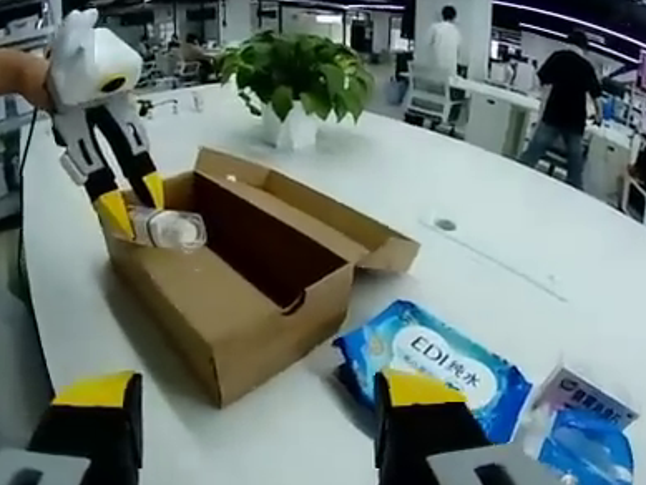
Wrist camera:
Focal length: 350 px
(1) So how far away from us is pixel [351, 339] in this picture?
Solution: 29.8 cm.
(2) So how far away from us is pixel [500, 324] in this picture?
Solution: 38.8 cm.
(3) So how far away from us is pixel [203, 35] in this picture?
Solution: 564.7 cm.
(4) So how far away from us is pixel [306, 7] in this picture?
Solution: 552.7 cm.
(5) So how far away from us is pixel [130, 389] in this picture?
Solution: 9.0 cm.
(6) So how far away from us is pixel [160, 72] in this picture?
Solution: 537.1 cm.
